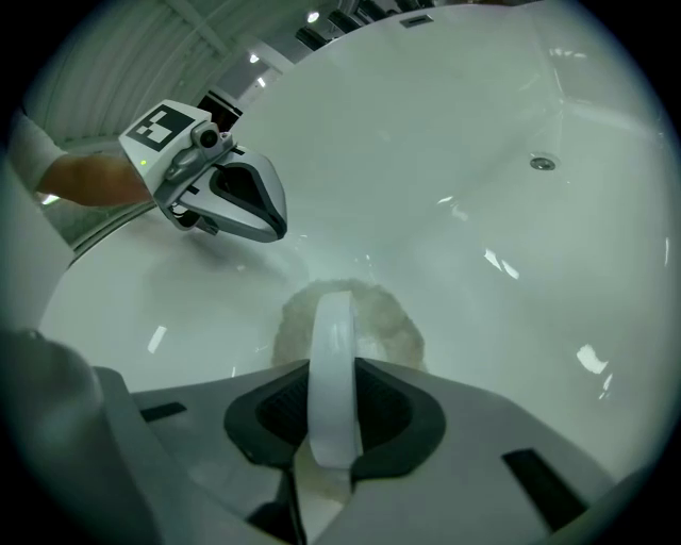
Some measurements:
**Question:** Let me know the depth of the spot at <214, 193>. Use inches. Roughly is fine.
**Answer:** Roughly 4 in.

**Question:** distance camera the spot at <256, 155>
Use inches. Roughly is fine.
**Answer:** Roughly 5 in.

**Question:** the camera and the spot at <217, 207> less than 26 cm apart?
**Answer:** Yes.

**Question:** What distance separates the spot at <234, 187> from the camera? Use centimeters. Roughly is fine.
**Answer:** Roughly 13 cm.

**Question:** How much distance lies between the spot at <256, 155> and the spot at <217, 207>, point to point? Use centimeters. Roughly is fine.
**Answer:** Roughly 7 cm.

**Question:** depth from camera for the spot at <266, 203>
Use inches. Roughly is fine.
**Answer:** Roughly 5 in.

